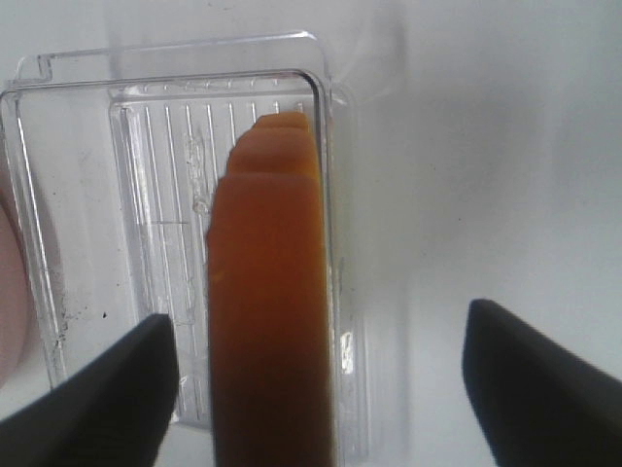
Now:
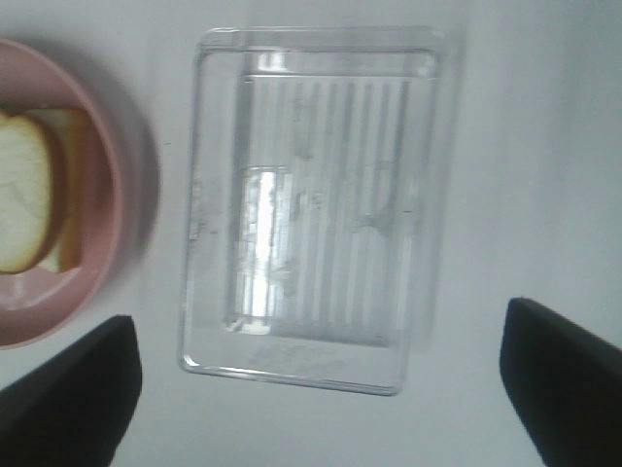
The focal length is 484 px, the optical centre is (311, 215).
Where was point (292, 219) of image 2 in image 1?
[203, 287]
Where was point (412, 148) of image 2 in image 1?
[343, 191]
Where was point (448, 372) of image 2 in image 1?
out of view
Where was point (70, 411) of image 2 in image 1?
on the gripper
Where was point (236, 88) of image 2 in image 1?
[111, 118]
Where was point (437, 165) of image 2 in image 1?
[381, 216]
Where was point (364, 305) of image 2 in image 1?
hidden
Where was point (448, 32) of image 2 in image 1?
[377, 11]
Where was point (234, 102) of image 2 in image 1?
[113, 138]
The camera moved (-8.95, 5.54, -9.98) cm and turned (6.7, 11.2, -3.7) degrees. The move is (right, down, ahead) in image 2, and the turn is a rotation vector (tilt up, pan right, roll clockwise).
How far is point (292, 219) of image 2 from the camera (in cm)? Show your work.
In image 1: (203, 287)
Lens distortion: small
Corrected for the turn = (203, 287) rotated by (-6.7, -11.2, 3.7) degrees = (87, 342)
Parallax in x = 87 - 292 = -205 px
Pixels from centre = 87 - 311 = -224 px
Depth = (focal length × move right - pixels from centre × move ahead) / parallax = (484 × (-8.95) - (-224) × (-9.98)) / (-205) = (-4331.8 - 2235.52) / (-205) = -6567.32 / (-205) = 32.0 cm
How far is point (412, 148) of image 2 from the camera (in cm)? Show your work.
In image 1: (343, 191)
Lens distortion: small
Corrected for the turn = (343, 191) rotated by (-6.7, -11.2, 3.7) degrees = (248, 247)
Parallax in x = 248 - 412 = -164 px
Pixels from centre = 248 - 311 = -63 px
Depth = (focal length × move right - pixels from centre × move ahead) / parallax = (484 × (-8.95) - (-63) × (-9.98)) / (-164) = (-4331.8 - 628.74) / (-164) = -4960.54 / (-164) = 30.2 cm
